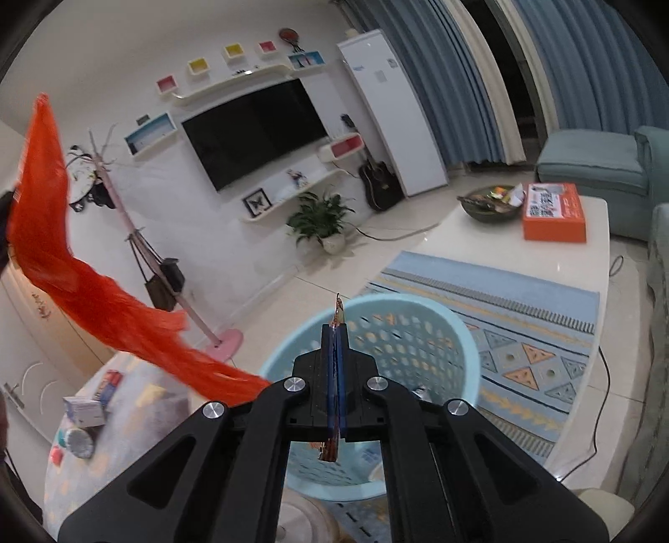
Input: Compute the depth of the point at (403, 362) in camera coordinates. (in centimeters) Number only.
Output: 35.0
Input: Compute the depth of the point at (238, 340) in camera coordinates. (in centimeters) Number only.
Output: 163.7
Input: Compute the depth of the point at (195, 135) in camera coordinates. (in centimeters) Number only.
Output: 144.1
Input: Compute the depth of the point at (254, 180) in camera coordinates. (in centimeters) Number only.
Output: 182.3
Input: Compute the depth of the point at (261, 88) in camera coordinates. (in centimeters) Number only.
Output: 161.7
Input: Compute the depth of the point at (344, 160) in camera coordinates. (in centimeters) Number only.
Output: 223.3
